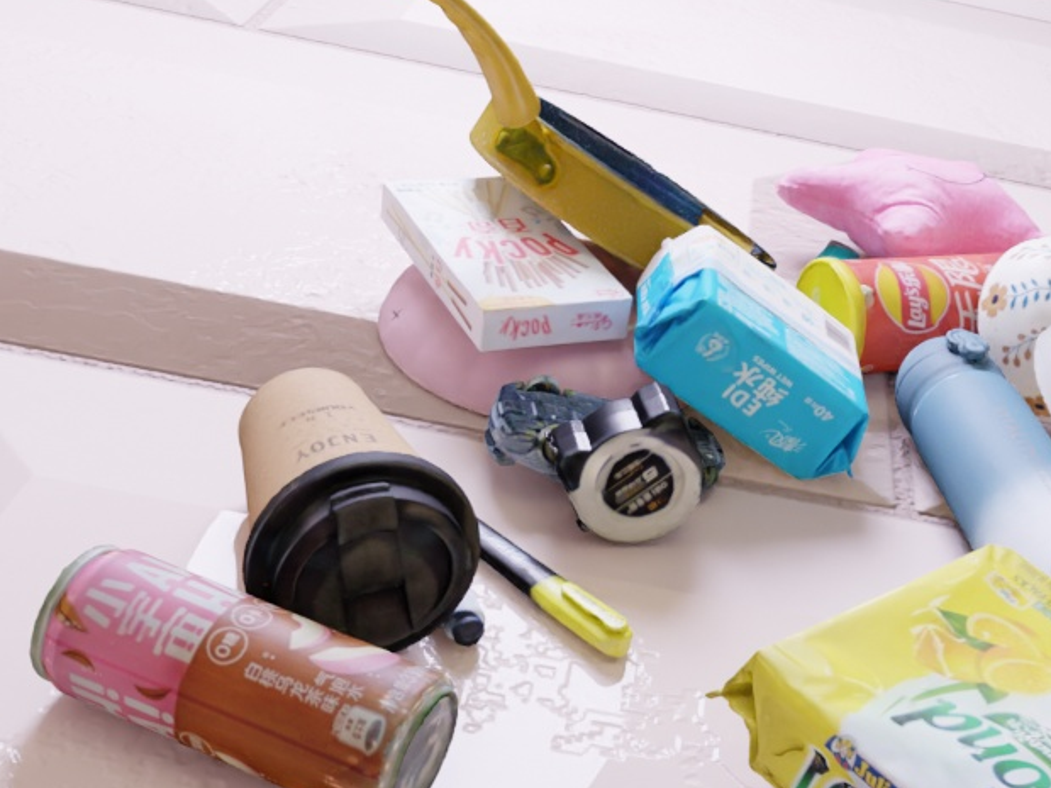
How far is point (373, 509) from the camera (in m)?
0.606
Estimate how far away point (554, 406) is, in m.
0.753
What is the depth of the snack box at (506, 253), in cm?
84.4
